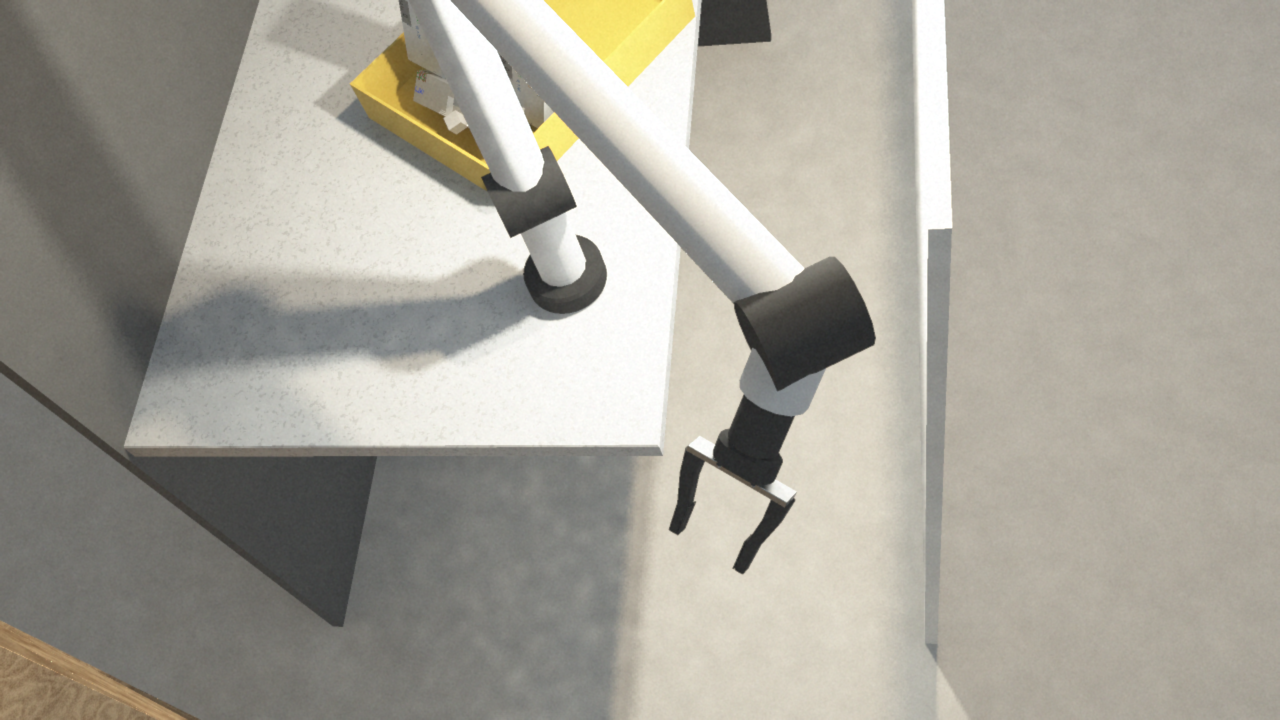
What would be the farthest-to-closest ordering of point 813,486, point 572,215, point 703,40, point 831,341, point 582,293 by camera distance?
point 703,40
point 813,486
point 572,215
point 582,293
point 831,341

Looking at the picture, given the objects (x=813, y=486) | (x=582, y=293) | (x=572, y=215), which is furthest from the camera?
(x=813, y=486)

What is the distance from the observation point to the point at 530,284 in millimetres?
1633

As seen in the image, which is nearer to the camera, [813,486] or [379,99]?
[379,99]

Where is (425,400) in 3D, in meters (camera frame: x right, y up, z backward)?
(-0.272, -0.051, -1.620)

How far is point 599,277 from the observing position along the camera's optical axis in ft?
5.33

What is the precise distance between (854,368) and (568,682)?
2.518 ft

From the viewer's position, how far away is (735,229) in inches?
40.71

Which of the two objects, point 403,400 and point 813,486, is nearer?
point 403,400

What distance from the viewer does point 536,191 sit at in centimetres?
146.2

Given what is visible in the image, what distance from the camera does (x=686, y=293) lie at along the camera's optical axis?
2514 mm

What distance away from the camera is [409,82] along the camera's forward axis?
6.205ft

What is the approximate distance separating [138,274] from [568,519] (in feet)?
3.00

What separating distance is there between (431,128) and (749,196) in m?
0.92

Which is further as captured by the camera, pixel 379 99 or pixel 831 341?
pixel 379 99

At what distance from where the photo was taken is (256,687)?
7.491 ft

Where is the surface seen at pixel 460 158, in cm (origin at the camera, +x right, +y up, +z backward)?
(-24.3, 27.3, -173.3)

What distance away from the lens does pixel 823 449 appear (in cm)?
229.7

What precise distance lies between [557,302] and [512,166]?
9.27 inches

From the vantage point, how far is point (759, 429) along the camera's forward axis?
1.05 m

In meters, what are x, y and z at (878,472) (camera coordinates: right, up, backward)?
(0.421, -0.199, -2.256)

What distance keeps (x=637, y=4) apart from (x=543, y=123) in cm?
29.7

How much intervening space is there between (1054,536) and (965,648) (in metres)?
0.25
